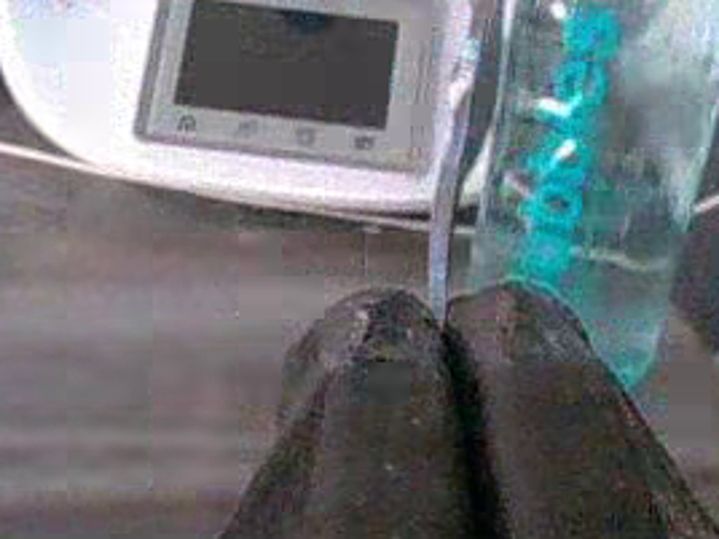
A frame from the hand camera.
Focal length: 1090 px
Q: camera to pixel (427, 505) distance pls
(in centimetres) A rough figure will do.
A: 6
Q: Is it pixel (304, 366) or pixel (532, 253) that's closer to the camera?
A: pixel (304, 366)
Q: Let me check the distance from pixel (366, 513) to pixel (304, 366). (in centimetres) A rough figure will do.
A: 2
